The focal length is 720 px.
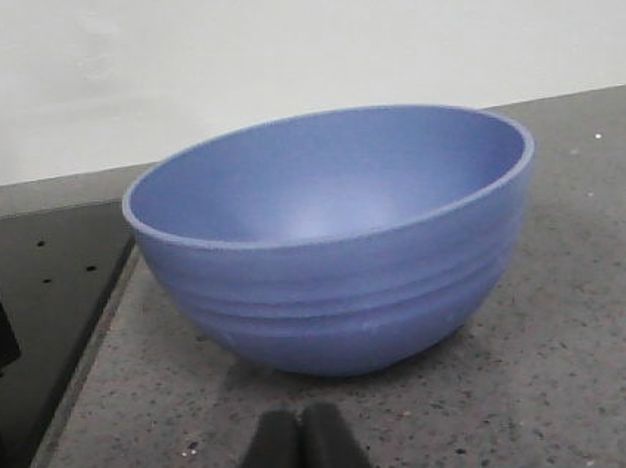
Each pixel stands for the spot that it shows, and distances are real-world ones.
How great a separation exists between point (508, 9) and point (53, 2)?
34.6 cm

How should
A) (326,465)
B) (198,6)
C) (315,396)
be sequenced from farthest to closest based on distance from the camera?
1. (198,6)
2. (315,396)
3. (326,465)

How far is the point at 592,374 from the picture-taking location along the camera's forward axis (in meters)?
0.247

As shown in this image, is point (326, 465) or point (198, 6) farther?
point (198, 6)

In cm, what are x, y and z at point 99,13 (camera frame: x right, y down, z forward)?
(-16.0, -16.5, 55.0)

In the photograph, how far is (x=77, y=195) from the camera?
1.759 ft

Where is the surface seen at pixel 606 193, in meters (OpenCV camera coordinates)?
(0.155, -0.021, 0.387)

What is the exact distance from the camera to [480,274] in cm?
22.9

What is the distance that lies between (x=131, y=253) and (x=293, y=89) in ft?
0.756

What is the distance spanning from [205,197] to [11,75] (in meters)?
0.322

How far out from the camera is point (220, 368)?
0.286 meters

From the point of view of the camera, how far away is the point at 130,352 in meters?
0.307

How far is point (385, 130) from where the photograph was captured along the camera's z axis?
323 millimetres

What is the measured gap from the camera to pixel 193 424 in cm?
25.4

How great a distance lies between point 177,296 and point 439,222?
3.60 inches

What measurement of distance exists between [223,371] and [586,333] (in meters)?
0.139

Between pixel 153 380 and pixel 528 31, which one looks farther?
pixel 528 31

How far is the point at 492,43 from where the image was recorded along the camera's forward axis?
582mm

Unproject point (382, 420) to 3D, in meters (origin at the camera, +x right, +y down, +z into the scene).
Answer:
(0.023, 0.063, 0.240)

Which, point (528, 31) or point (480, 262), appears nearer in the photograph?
point (480, 262)

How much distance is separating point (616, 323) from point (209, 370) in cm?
15.7

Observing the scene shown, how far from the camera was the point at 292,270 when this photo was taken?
0.205 m

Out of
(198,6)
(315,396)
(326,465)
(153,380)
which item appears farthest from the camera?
(198,6)
